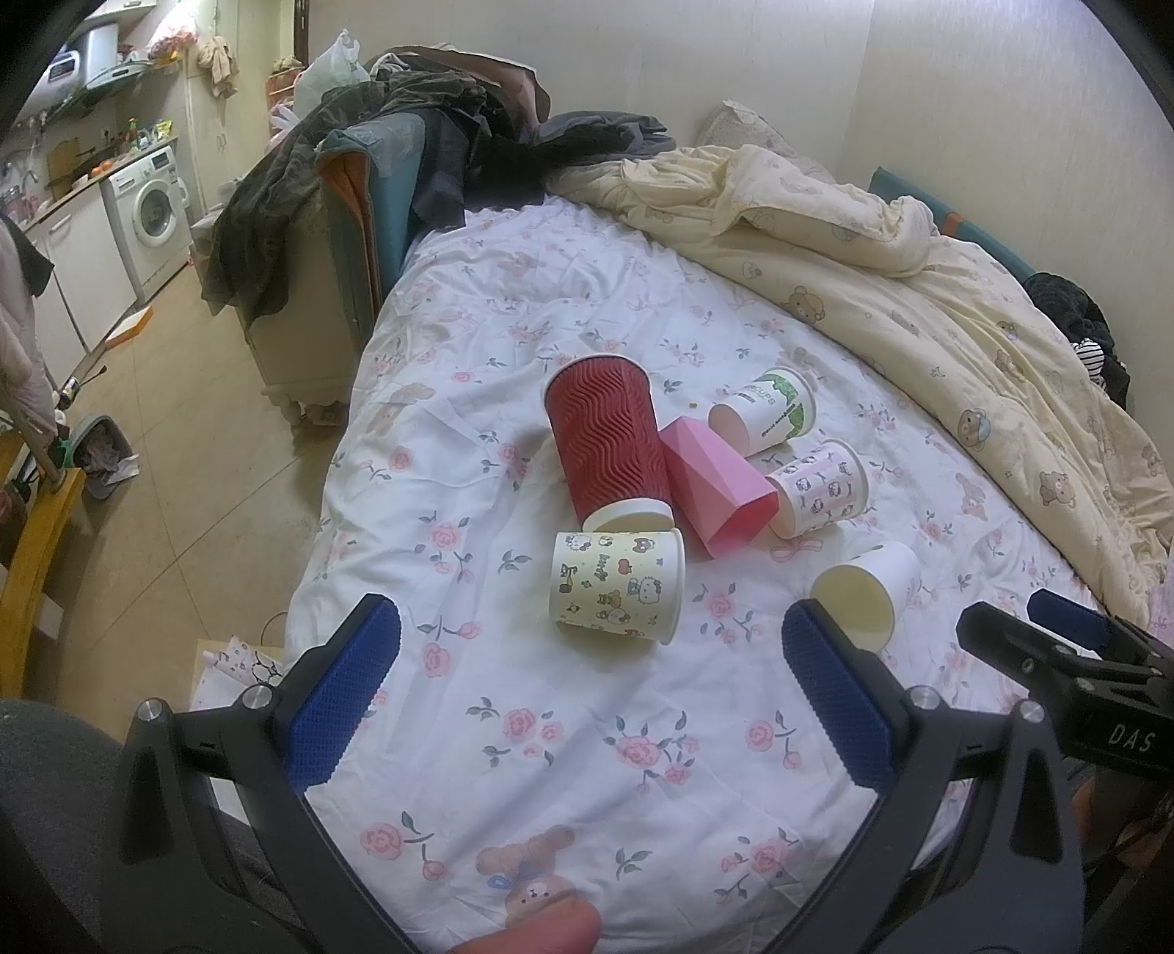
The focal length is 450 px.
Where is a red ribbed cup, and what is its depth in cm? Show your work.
Location: (610, 441)
Opposite edges: (557, 449), (656, 423)
Span in pixels = √((656 − 557)² + (449 − 423)²) = 102 px
Real span ≈ 7.0 cm
Distance from the camera = focal length × real span ÷ span in pixels = 450 × 7.0 ÷ 102 = 30.9 cm
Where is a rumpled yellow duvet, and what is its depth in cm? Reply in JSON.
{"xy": [917, 279], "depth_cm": 61.7}
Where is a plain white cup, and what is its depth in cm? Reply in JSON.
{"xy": [869, 588], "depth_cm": 24.2}
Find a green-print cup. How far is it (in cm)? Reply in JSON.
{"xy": [767, 408], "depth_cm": 35.2}
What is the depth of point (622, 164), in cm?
73.8
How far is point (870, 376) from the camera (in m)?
0.49
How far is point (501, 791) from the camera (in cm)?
18.3
